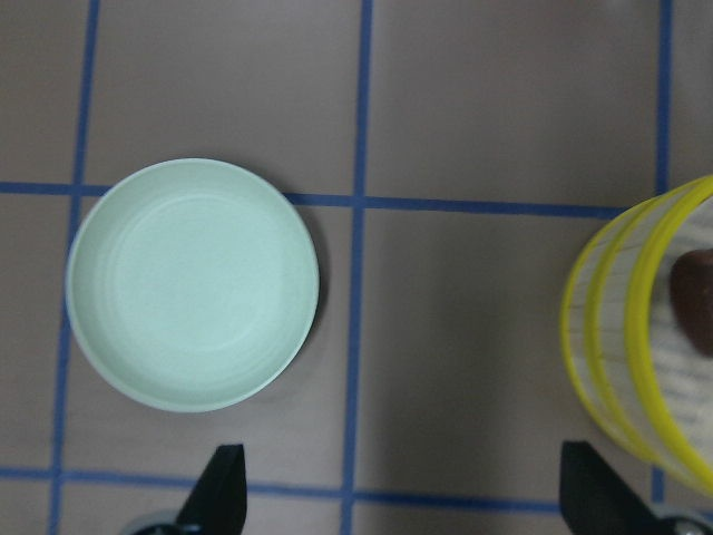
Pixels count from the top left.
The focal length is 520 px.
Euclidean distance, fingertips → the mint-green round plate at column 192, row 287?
311 mm.

